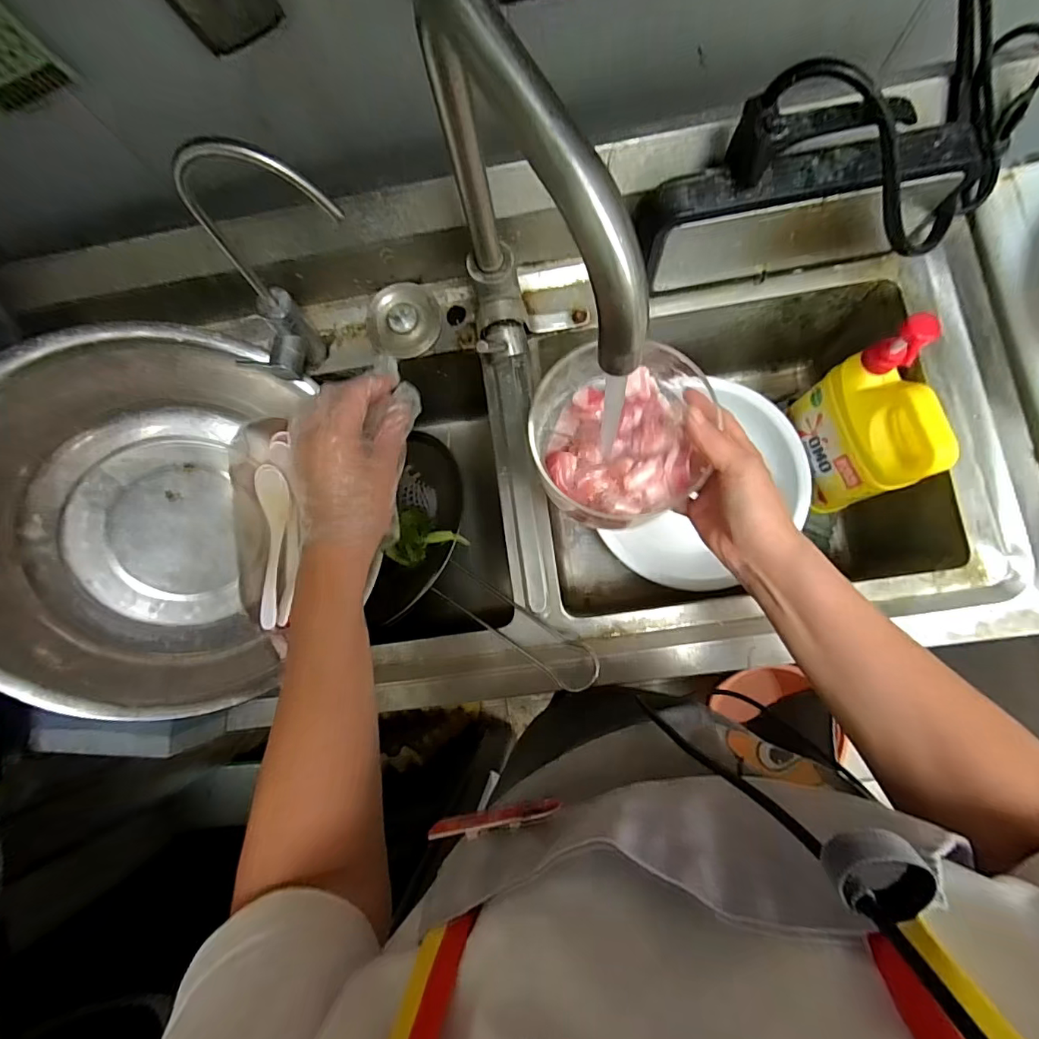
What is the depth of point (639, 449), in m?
0.355
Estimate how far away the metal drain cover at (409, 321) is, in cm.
54.0
